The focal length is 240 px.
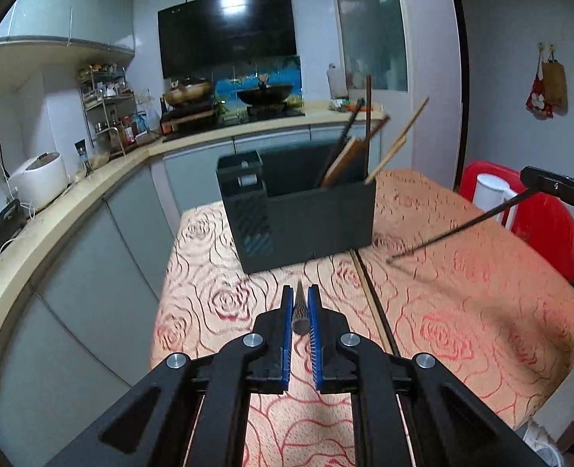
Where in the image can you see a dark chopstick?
(300, 308)

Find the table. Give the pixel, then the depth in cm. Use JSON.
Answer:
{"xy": [475, 312], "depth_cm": 23.2}

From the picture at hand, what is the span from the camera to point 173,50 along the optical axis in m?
1.052

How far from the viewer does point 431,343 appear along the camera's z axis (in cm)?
21.7

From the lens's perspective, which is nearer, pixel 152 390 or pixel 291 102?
pixel 152 390

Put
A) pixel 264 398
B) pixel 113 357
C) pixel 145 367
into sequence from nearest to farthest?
1. pixel 264 398
2. pixel 113 357
3. pixel 145 367

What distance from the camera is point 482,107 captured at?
4.719 feet

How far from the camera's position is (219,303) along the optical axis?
31.3 centimetres

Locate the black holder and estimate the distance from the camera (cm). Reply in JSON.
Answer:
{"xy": [305, 217], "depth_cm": 32.1}

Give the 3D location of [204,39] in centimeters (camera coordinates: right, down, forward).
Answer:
(-51.1, -116.3, 105.7)

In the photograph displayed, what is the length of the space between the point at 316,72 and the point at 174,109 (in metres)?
0.952

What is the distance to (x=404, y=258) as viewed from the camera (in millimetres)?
340

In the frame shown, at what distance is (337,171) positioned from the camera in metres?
0.294

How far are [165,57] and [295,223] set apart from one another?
150.6cm

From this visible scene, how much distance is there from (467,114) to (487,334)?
2.397 m

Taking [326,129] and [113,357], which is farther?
[326,129]

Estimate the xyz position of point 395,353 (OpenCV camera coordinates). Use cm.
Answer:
(11.4, 12.8, 21.7)

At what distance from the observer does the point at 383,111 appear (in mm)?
1051

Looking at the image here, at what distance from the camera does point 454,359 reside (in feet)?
0.629

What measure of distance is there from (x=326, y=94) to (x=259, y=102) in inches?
23.54
